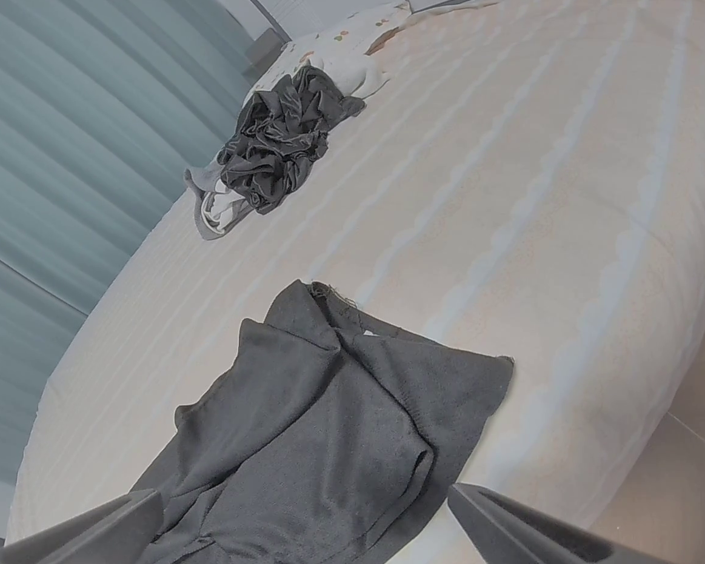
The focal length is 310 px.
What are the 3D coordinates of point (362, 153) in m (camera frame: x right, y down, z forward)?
(0.017, -0.171, 0.417)

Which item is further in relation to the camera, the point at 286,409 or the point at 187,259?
the point at 187,259

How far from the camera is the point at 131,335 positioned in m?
0.533

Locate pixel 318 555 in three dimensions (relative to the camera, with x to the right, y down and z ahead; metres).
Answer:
(-0.012, 0.140, 0.124)

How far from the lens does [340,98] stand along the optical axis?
0.547 metres

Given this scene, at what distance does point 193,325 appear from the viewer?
1.264 feet

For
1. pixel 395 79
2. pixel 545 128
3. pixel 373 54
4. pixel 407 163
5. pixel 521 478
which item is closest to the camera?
pixel 521 478

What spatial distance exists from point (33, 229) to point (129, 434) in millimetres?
1526

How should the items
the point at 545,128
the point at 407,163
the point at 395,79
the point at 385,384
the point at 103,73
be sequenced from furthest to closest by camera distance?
the point at 103,73, the point at 395,79, the point at 407,163, the point at 545,128, the point at 385,384

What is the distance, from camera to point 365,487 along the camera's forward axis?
14.0cm

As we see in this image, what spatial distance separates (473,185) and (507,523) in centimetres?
25.2

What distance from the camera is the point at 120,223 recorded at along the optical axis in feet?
4.367

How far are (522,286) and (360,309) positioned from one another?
115 millimetres

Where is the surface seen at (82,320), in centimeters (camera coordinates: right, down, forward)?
(-145.9, 15.4, 131.5)

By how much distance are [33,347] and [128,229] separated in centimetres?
89.2

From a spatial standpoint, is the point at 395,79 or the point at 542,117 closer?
the point at 542,117

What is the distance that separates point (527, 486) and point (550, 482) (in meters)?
0.011

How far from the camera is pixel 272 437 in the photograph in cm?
18.8

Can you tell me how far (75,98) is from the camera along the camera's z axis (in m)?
1.020

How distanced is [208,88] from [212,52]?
192 mm

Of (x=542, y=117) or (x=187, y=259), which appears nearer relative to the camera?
(x=542, y=117)

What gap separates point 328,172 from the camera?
0.437m

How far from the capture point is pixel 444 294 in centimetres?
21.0
